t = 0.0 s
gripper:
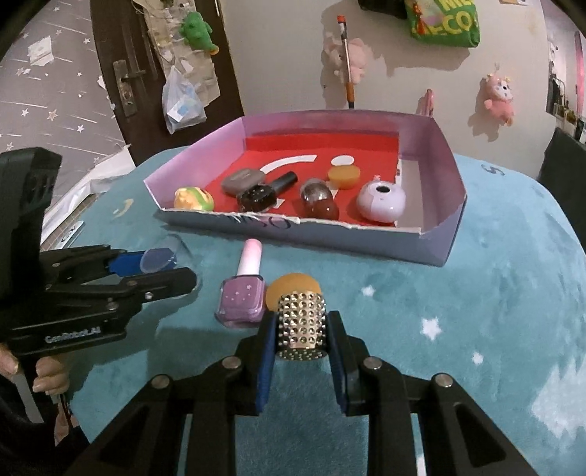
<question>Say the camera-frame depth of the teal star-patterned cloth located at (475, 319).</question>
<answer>Roughly 12.6 cm from the viewpoint.</answer>
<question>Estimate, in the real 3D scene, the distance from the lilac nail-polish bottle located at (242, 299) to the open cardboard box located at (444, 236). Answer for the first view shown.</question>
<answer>It's about 14.8 cm.</answer>
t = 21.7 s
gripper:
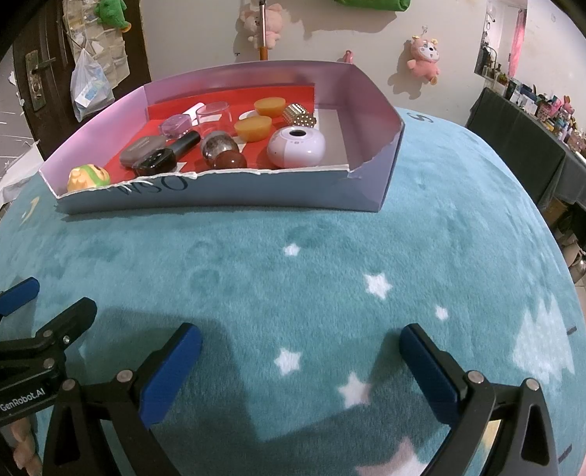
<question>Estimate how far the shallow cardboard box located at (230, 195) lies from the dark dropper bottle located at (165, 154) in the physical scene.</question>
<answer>My estimate is 9.3 cm.</answer>
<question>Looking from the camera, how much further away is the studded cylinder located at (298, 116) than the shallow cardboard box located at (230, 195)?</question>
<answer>6.4 cm.</answer>
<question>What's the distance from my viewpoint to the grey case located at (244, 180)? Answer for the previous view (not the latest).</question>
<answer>Estimated at 28.6 cm.</answer>
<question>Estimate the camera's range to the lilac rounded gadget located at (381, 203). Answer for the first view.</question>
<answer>It's roughly 19.7 cm from the lens.</answer>
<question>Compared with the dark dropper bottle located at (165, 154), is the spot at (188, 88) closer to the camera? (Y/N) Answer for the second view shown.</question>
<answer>N</answer>
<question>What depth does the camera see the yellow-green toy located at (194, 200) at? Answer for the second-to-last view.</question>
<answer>22.9 cm or so.</answer>
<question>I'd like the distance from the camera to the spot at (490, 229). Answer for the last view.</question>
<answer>The camera is 15.0 cm from the spot at (490, 229).</answer>
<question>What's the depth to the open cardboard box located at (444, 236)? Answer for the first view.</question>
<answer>It's about 14.4 cm away.</answer>
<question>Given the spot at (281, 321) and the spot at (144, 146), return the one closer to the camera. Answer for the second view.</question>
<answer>Closer: the spot at (281, 321)</answer>
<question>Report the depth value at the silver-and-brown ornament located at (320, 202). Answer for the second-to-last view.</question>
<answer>Looks like 21.5 cm.</answer>
